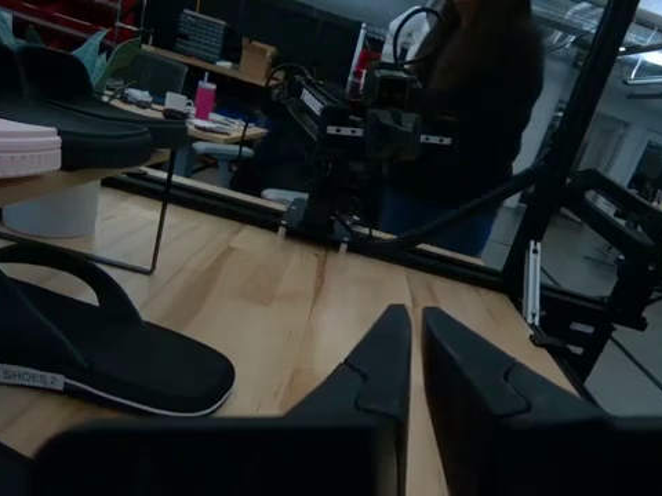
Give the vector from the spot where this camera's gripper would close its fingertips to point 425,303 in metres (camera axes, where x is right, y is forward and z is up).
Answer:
(0.119, 0.541, -0.062)

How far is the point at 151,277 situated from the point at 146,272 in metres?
0.01

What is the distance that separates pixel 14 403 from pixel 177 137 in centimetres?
24.4

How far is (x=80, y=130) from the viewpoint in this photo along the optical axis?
0.32 m

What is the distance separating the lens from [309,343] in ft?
1.55

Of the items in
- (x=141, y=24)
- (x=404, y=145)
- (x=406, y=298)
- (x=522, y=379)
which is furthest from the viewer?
(x=141, y=24)

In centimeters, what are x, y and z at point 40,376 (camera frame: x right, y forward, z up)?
(-20.3, 33.1, -9.1)

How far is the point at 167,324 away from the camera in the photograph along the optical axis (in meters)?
0.44

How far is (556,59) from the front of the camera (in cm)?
457.4

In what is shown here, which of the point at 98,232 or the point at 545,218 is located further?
the point at 545,218

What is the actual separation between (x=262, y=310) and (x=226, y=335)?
6.8cm

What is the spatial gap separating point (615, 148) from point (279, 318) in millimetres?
5405

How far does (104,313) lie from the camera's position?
0.41 meters

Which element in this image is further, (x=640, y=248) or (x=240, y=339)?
(x=640, y=248)

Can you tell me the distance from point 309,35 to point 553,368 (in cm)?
421.1

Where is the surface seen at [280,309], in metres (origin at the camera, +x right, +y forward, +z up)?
(-0.057, 0.525, -0.071)

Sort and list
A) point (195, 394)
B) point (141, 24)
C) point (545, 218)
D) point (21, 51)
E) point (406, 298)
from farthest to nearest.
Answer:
point (141, 24) > point (545, 218) > point (406, 298) > point (21, 51) > point (195, 394)

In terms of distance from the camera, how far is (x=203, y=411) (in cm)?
34.0

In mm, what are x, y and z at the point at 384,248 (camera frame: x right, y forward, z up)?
(94, 780, -2)

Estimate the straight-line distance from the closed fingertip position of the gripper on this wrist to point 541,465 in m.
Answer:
0.06

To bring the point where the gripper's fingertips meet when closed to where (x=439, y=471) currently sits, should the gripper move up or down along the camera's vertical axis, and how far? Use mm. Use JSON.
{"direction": "down", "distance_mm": 155}

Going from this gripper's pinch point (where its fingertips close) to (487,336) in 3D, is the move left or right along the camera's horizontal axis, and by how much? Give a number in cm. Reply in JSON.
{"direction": "right", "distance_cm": 19.4}

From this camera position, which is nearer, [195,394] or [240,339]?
[195,394]

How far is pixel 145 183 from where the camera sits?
78.9cm

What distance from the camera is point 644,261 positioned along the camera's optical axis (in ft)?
2.46

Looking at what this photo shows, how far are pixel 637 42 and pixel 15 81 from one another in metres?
5.51

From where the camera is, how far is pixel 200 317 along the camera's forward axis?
46.9 centimetres
